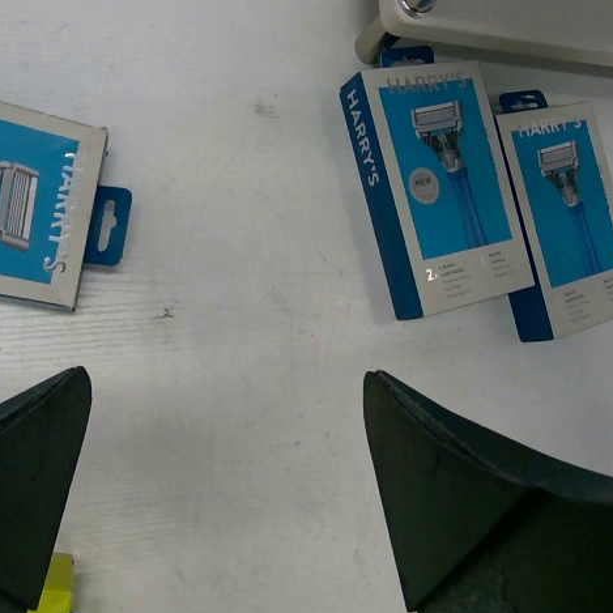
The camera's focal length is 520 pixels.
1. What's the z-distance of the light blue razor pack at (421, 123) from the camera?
Around 38.8 centimetres.
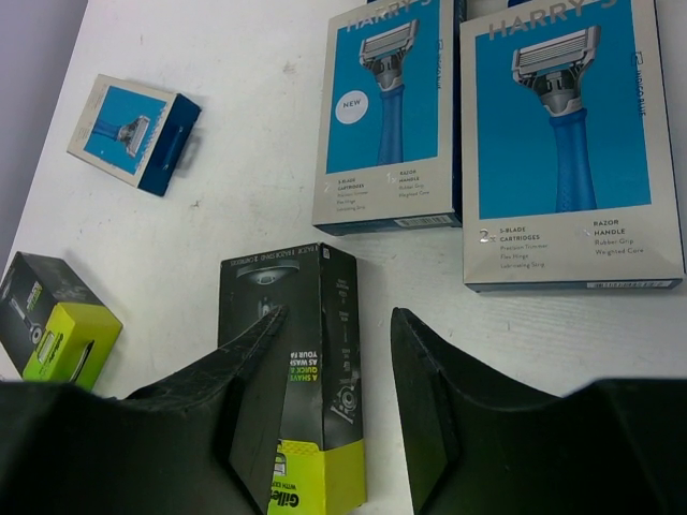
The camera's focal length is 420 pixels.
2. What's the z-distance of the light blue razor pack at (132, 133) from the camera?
Around 48.8 centimetres.
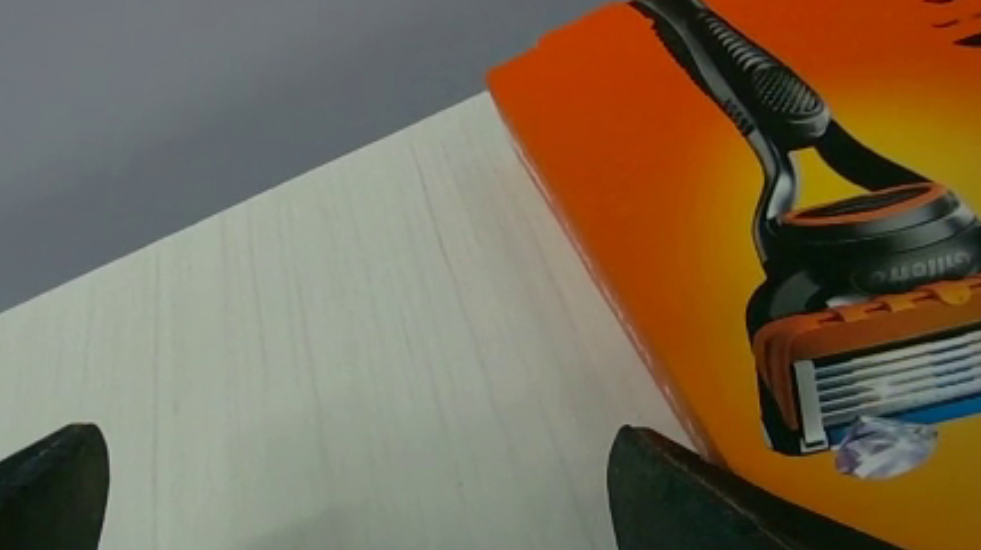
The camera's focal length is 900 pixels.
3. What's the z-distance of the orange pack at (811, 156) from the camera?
Around 15.2 centimetres.
